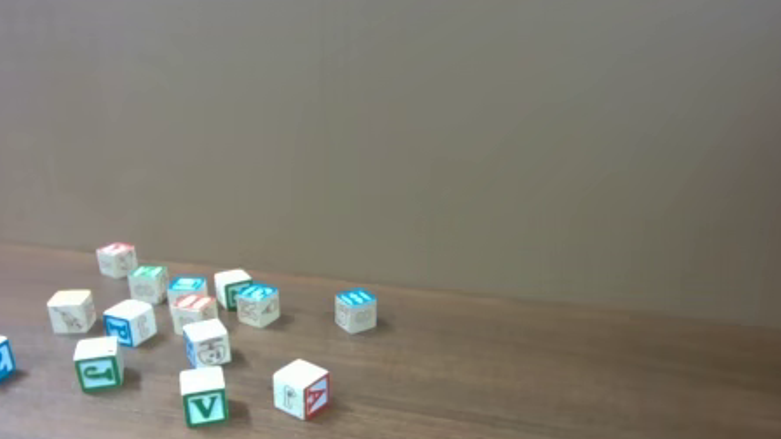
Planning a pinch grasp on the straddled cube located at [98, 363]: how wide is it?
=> 3.4 cm
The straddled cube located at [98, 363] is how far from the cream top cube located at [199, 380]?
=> 9.2 cm
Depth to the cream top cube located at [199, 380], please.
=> 39.9 cm
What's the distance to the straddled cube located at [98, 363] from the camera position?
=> 42.7 cm
